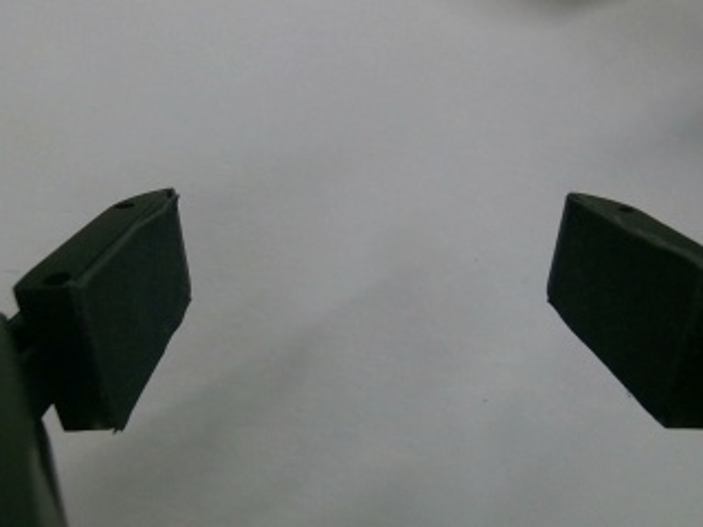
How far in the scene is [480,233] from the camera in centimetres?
18.1

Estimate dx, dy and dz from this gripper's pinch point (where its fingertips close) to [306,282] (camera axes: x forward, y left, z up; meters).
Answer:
(0.051, 0.018, -0.011)

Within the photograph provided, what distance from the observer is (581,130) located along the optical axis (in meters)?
0.223

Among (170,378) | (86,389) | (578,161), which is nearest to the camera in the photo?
(86,389)

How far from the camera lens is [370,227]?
17.4 centimetres

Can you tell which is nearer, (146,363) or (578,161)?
(146,363)

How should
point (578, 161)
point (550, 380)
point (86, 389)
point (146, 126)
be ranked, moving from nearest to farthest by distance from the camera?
point (86, 389) → point (550, 380) → point (146, 126) → point (578, 161)

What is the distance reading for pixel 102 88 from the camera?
0.185m

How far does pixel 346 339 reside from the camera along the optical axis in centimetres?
15.0

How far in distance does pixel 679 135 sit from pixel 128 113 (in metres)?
0.252

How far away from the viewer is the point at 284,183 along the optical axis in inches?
6.99

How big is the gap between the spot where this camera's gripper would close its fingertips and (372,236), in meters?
0.065

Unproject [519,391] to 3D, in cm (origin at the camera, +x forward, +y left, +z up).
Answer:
(15.2, -5.3, -4.1)

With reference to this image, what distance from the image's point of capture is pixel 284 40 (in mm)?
219

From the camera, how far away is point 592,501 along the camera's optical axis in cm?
13.8

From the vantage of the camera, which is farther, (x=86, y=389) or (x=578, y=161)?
(x=578, y=161)

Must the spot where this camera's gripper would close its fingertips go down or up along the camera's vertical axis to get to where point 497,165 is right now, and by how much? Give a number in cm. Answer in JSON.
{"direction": "up", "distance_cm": 3.6}

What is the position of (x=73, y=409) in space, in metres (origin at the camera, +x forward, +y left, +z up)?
(0.072, 0.042, -0.022)

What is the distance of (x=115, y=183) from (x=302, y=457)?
0.112 metres

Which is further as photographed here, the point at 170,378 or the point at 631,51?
the point at 631,51

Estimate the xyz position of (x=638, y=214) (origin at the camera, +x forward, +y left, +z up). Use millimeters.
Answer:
(91, -54, 9)

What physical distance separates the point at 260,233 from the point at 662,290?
12.0 centimetres

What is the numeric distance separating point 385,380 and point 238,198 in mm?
82

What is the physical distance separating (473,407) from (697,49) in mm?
269

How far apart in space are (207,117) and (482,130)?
117mm

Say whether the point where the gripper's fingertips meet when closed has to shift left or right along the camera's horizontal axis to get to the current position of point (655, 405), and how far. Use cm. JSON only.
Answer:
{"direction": "right", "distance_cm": 4.8}

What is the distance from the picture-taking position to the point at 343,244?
168mm
